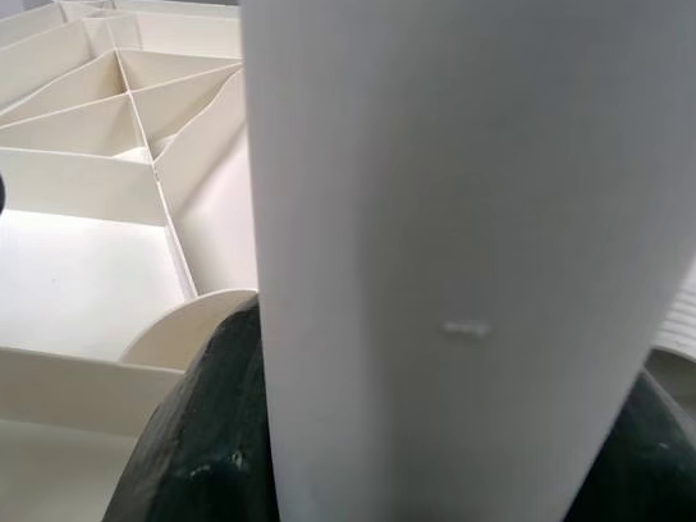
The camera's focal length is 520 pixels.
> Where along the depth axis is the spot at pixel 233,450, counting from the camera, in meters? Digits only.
0.054
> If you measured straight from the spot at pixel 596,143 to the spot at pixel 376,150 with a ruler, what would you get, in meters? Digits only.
0.018
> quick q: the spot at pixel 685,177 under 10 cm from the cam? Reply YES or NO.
YES
